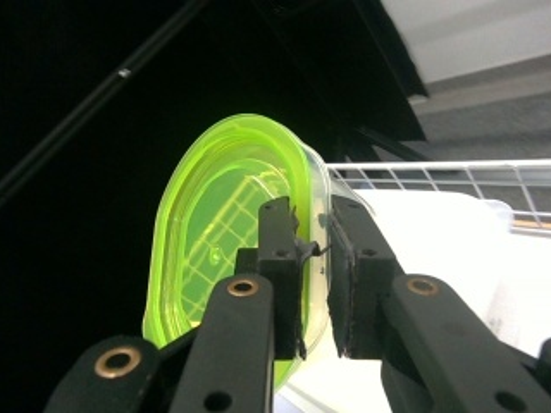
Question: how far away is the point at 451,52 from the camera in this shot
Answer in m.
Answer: approximately 1.62 m

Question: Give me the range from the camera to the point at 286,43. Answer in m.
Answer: approximately 1.33 m

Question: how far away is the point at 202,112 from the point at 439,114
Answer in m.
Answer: approximately 1.13 m

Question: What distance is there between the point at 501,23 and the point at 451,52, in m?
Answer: approximately 0.22 m

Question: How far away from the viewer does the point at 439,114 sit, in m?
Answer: approximately 1.72 m

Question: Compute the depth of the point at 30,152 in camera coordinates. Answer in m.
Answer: approximately 0.94 m

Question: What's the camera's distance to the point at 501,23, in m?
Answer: approximately 1.42 m

